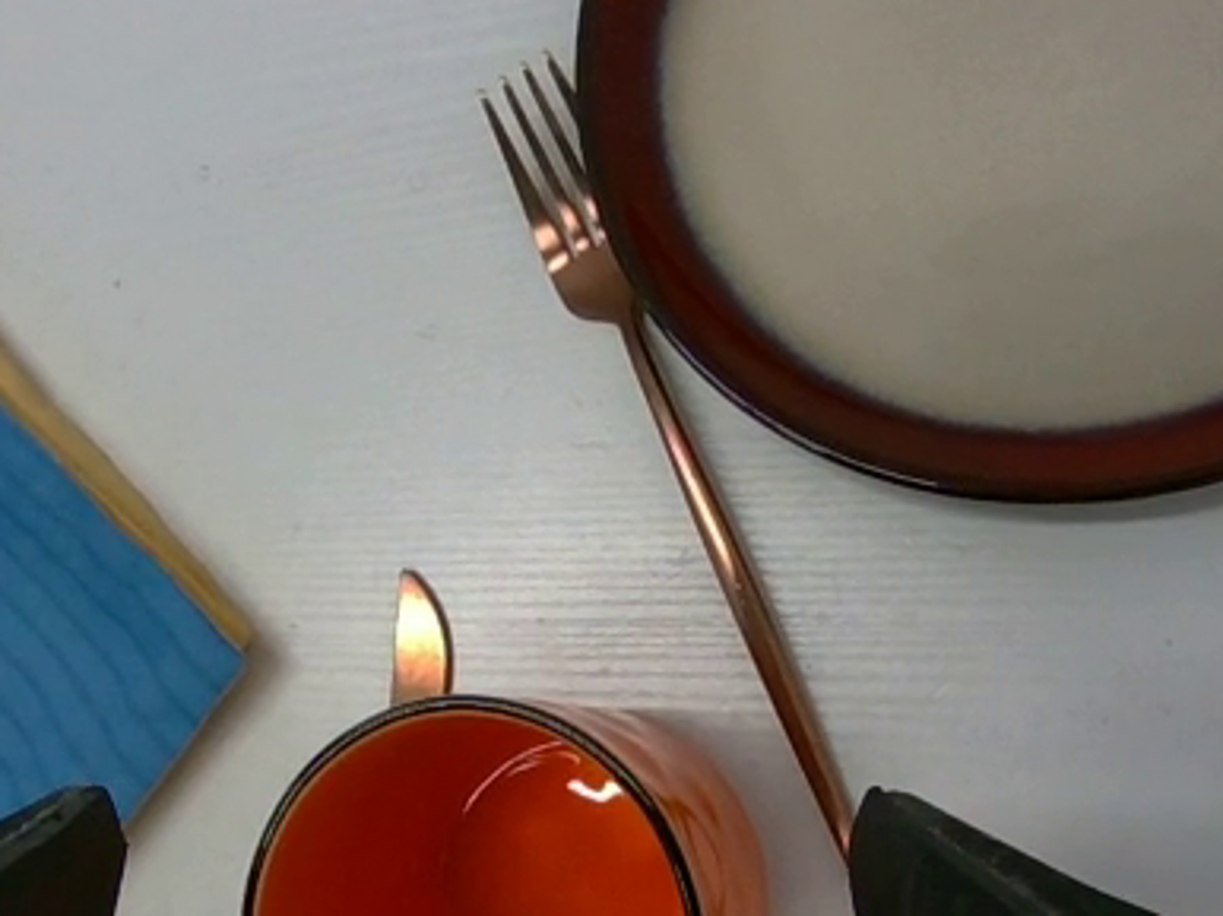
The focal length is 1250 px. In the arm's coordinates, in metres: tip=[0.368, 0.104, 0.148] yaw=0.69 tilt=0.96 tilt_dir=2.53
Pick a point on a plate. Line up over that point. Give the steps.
Plate: pixel (1040, 191)
Spot straight below the gripper: (629, 779)
Error right in the picture: about 0.072 m
Error up in the picture: about 0.122 m
Picture right, in the arm's axes = (cos(yaw), sin(yaw)) = (cos(0.69), sin(0.69)) = (0.771, 0.637)
Picture up, in the arm's axes = (-sin(yaw), cos(yaw)) = (-0.637, 0.771)
Move = error right * picture right + error up * picture up = 0.072 * (0.771, 0.637) + 0.122 * (-0.637, 0.771) = (-0.022, 0.140) m
Goal = tip + move = (0.368, 0.104) + (-0.022, 0.140) = (0.346, 0.244) m
Distance to move = sqrt((-0.022)^2 + 0.140^2) = 0.142 m
Lined up already (within 0.02 m)? 0.142 >= 0.02, so no
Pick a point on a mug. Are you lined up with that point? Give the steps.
Mug: pixel (505, 914)
Spot straight below the gripper: (629, 779)
Error right in the picture: about -0.050 m
Error up in the picture: about -0.037 m
Picture right, in the arm's axes = (cos(yaw), sin(yaw)) = (cos(0.69), sin(0.69)) = (0.771, 0.637)
Picture up, in the arm's axes = (-sin(yaw), cos(yaw)) = (-0.637, 0.771)
Move = error right * picture right + error up * picture up = -0.050 * (0.771, 0.637) + (-0.037) * (-0.637, 0.771) = (-0.015, -0.060) m
Goal = tip + move = (0.368, 0.104) + (-0.015, -0.060) = (0.353, 0.044) m
Distance to move = sqrt((-0.015)^2 + (-0.060)^2) = 0.062 m
Lined up (within 0.02 m)? 0.062 >= 0.02, so no
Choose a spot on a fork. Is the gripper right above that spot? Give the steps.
Fork: pixel (546, 169)
Spot straight below the gripper: (629, 779)
Error right in the picture: about -0.038 m
Error up in the picture: about 0.143 m
Picture right, in the arm's axes = (cos(yaw), sin(yaw)) = (cos(0.69), sin(0.69)) = (0.771, 0.637)
Picture up, in the arm's axes = (-sin(yaw), cos(yaw)) = (-0.637, 0.771)
Move = error right * picture right + error up * picture up = -0.038 * (0.771, 0.637) + 0.143 * (-0.637, 0.771) = (-0.120, 0.086) m
Goal = tip + move = (0.368, 0.104) + (-0.120, 0.086) = (0.248, 0.190) m
Distance to move = sqrt((-0.120)^2 + 0.086^2) = 0.148 m
Lined up (within 0.02 m)? 0.148 >= 0.02, so no
